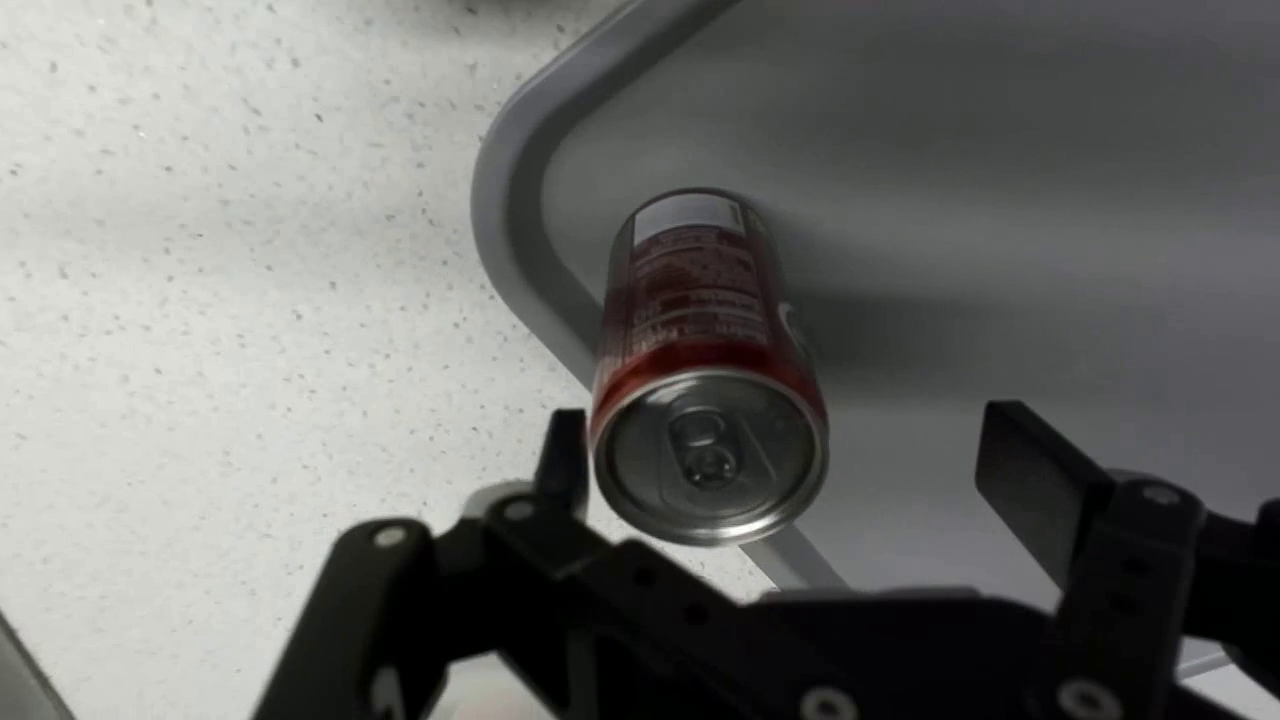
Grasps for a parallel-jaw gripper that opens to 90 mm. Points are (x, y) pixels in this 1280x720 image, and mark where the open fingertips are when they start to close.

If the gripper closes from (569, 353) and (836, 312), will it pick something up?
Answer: Yes

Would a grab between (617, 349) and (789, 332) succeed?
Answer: No

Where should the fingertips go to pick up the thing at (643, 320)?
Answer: [[566, 401], [855, 372]]

